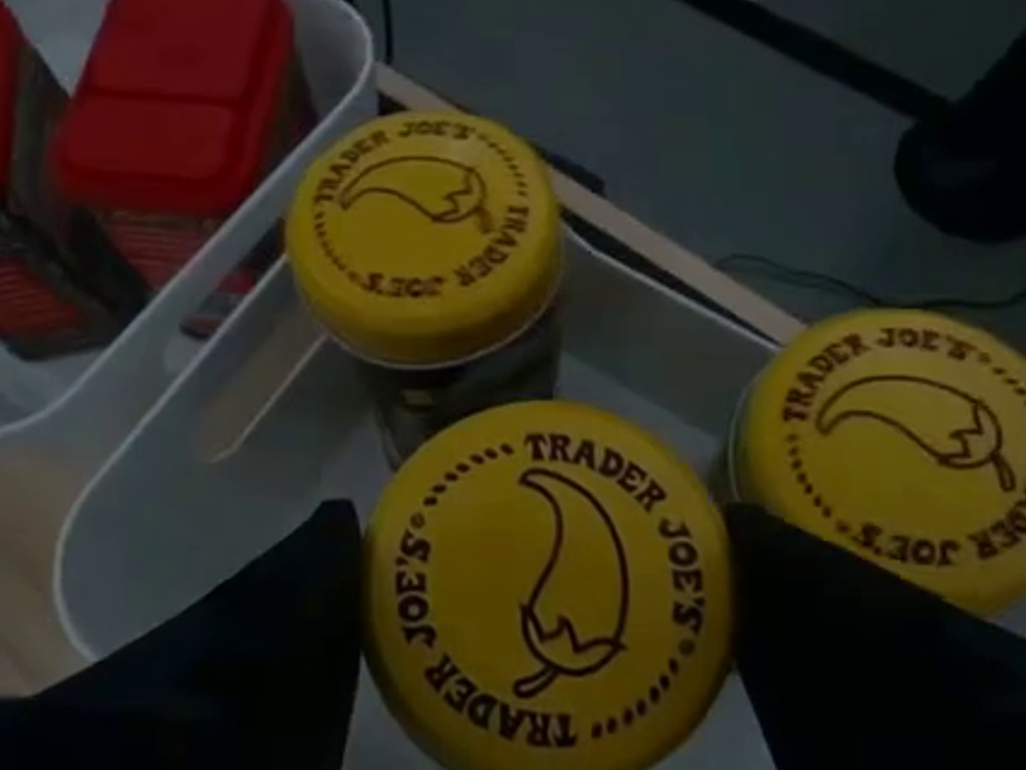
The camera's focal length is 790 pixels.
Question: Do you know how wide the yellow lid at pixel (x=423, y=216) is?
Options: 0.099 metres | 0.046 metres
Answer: 0.046 metres

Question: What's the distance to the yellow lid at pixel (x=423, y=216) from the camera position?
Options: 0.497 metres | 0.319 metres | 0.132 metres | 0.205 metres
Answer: 0.132 metres

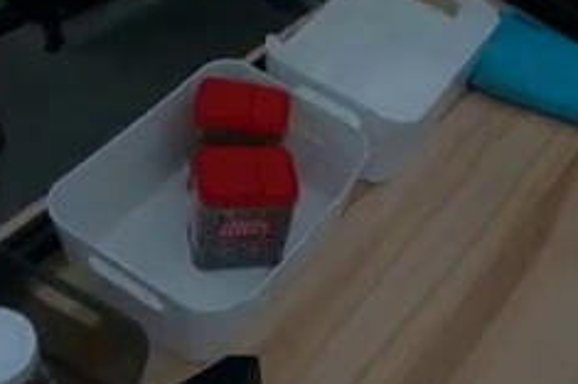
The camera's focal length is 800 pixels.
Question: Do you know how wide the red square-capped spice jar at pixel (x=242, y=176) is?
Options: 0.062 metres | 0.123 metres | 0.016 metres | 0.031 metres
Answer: 0.062 metres

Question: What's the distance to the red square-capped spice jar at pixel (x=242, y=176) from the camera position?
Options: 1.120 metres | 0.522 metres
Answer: 0.522 metres

